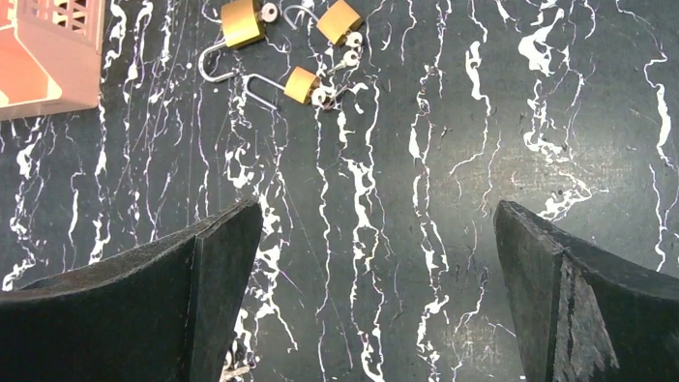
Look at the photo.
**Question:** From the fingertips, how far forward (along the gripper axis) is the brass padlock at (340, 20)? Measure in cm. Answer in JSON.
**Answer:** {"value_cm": 28}

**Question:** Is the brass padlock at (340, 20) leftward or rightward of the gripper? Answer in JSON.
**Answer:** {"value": "left"}

